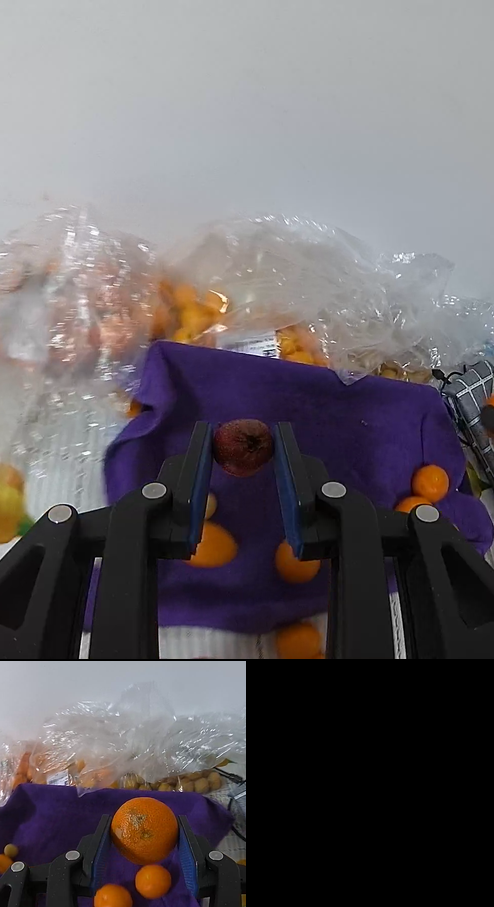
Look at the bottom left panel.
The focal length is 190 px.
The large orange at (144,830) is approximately 4.0 cm in width.
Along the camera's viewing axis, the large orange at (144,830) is 10.0 cm out.
